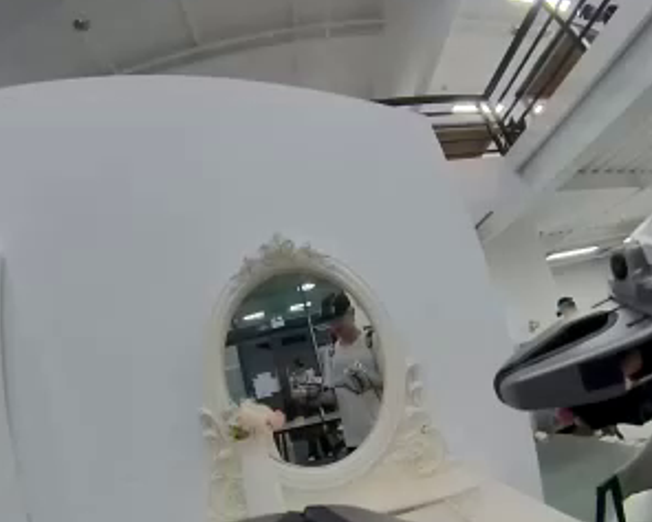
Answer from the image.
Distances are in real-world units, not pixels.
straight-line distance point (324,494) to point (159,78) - 1.615 metres
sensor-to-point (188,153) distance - 1.102 metres
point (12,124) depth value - 1.178 metres
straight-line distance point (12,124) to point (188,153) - 1.014 metres
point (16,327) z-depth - 0.850 metres
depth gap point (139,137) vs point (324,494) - 0.416 metres
